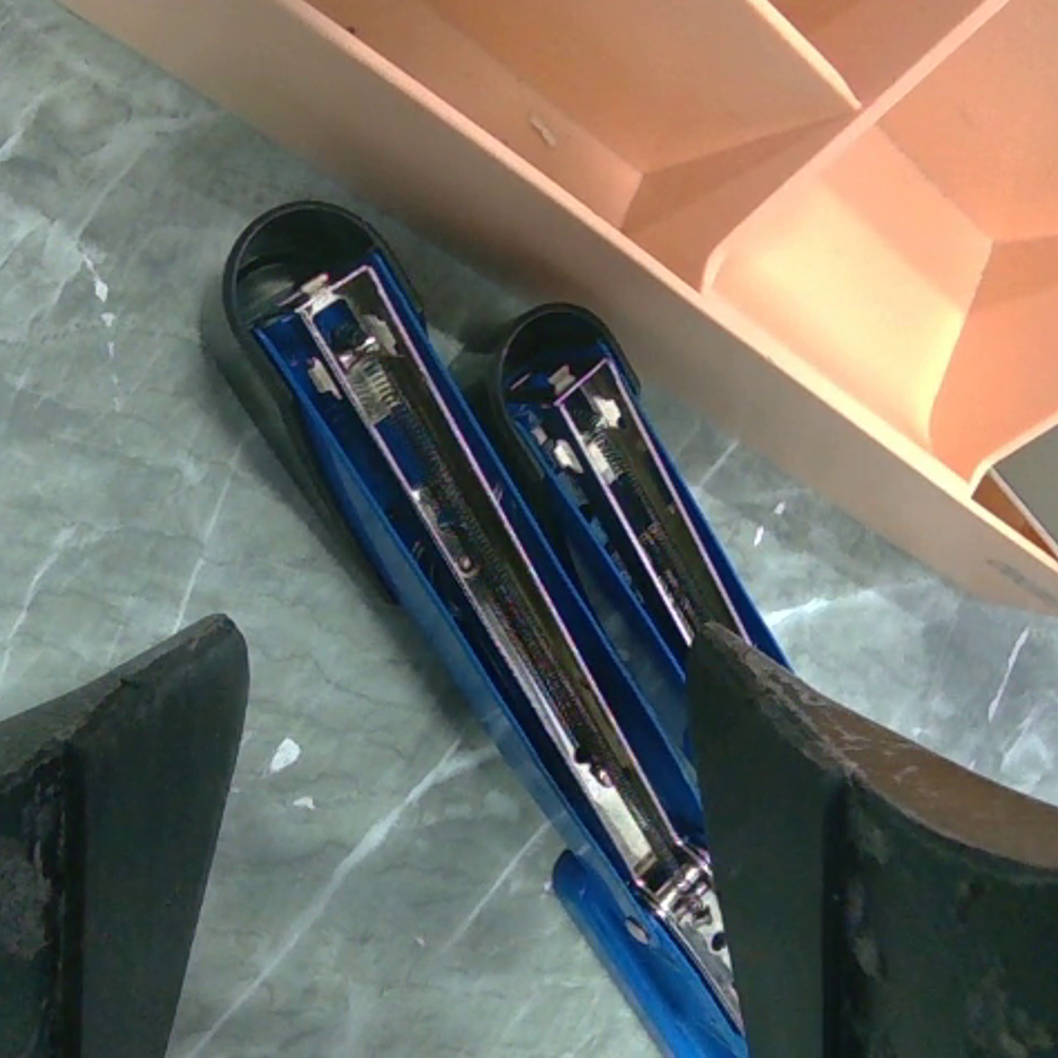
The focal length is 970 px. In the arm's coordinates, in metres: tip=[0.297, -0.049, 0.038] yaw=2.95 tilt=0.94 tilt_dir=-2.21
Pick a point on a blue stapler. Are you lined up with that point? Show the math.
Blue stapler: pixel (554, 599)
Going straight down, the gripper lands at: (415, 624)
Gap right in the image ≈ 0.023 m
Gap up in the image ≈ 0.003 m
Image right, in the arm's axes = (cos(yaw), sin(yaw)) = (cos(2.95), sin(2.95)) = (-0.982, 0.190)
Image up, in the arm's axes = (-sin(yaw), cos(yaw)) = (-0.190, -0.982)
Move = gap right × image right + gap up × image up = 0.023 × (-0.982, 0.190) + 0.003 × (-0.190, -0.982) = (-0.023, 0.001) m
Goal = tip + move = (0.297, -0.049) + (-0.023, 0.001) = (0.274, -0.048) m
Distance to move = √((-0.023)² + 0.001²) = 0.023 m
Lined up (within 0.02 m)? 0.023 ≥ 0.02, so no
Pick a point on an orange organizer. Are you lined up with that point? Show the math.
Orange organizer: pixel (916, 208)
Going straight down, the gripper lands at: (415, 624)
Gap right in the image ≈ 0.104 m
Gap up in the image ≈ 0.080 m
Image right, in the arm's axes = (cos(yaw), sin(yaw)) = (cos(2.95), sin(2.95)) = (-0.982, 0.190)
Image up, in the arm's axes = (-sin(yaw), cos(yaw)) = (-0.190, -0.982)
Move = gap right × image right + gap up × image up = 0.104 × (-0.982, 0.190) + 0.080 × (-0.190, -0.982) = (-0.117, -0.059) m
Goal = tip + move = (0.297, -0.049) + (-0.117, -0.059) = (0.180, -0.108) m
Distance to move = √((-0.117)² + (-0.059)²) = 0.131 m
Lined up (within 0.02 m)? 0.131 ≥ 0.02, so no
